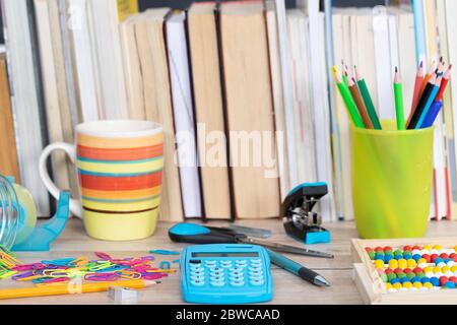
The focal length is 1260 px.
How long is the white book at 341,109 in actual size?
Around 0.186 meters, longest side.
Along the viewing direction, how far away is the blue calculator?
0.999 meters, roughly.
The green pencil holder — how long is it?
0.100 meters, roughly.
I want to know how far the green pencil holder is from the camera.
About 1.084 meters.
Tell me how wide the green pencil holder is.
0.067 meters, roughly.
